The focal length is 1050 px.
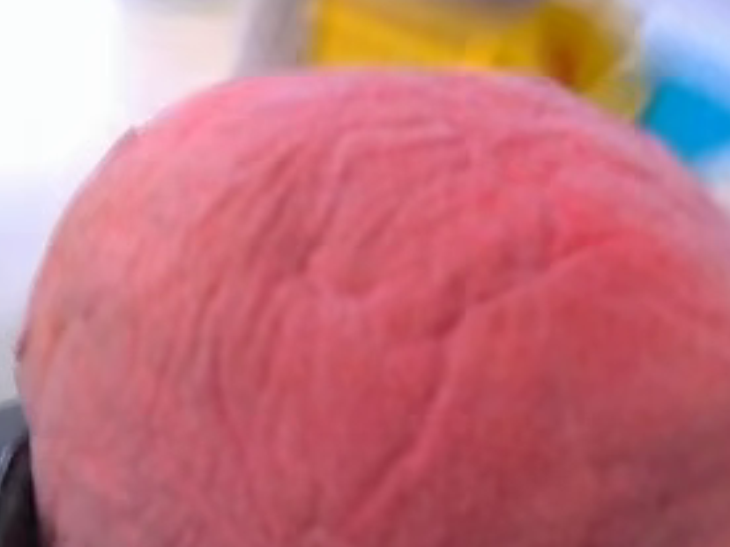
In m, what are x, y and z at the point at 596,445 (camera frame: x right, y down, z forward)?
(0.013, 0.010, 0.062)

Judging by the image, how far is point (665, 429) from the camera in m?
0.063

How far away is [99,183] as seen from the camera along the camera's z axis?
0.074 metres

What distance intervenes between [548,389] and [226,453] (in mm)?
19

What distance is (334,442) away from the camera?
6.0 cm

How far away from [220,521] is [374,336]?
0.014 metres

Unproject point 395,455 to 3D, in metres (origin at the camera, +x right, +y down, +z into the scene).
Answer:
(0.002, 0.010, 0.060)

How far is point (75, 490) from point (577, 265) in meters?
0.035

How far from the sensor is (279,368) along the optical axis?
6.2 cm

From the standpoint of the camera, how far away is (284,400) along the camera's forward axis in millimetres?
61

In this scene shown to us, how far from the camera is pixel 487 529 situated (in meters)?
0.059

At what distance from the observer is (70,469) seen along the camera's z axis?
6.7 centimetres

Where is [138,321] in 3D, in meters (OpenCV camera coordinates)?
(-0.014, 0.003, 0.065)

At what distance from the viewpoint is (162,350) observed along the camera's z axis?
6.4 cm

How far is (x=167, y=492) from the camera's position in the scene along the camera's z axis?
0.063m

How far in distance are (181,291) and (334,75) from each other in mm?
21
